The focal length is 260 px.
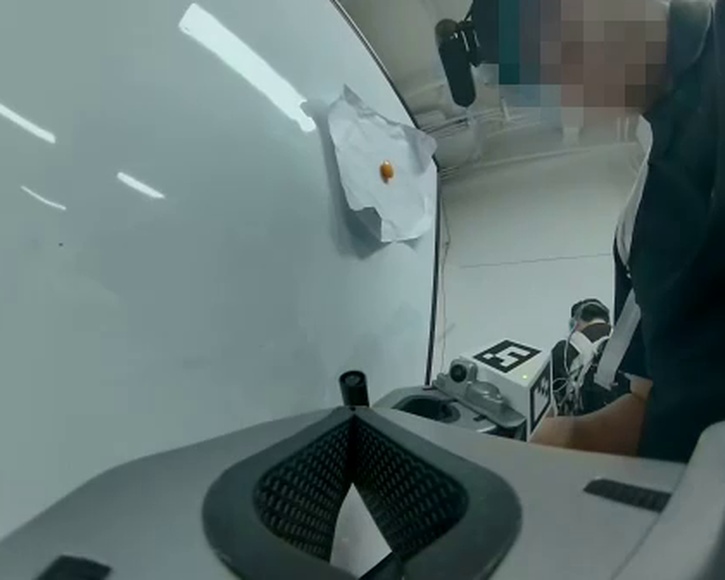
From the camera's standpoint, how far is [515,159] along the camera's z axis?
76.49 inches

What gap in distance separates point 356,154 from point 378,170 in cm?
6.0

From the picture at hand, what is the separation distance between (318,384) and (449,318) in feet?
6.228

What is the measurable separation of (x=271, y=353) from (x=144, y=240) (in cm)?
12.9

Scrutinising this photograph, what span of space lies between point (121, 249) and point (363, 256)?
0.254 meters

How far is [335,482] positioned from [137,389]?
0.129 metres

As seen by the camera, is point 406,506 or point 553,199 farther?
point 553,199

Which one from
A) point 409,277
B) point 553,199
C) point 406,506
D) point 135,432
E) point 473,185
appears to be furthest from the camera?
point 473,185

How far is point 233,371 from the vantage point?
179 mm

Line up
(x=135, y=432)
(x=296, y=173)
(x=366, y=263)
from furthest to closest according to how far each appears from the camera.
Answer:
1. (x=366, y=263)
2. (x=296, y=173)
3. (x=135, y=432)

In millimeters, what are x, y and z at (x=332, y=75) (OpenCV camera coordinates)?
(-37, -285, 282)

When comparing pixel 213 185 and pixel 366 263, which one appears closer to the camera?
pixel 213 185

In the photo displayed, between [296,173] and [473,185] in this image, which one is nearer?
[296,173]

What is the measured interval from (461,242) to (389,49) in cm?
153.9

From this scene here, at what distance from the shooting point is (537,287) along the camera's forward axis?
5.575 feet

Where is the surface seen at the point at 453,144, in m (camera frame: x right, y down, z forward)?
(0.764, -1.202, 1.931)

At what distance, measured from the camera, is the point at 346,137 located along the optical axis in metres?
0.298

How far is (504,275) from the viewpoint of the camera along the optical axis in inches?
73.07

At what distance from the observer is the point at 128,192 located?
0.118 m

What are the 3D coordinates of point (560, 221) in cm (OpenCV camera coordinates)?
(152.0, -50.6, 170.9)

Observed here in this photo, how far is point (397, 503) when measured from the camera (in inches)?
3.07

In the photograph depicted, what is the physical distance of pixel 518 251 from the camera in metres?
1.836

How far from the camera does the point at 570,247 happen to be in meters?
1.630
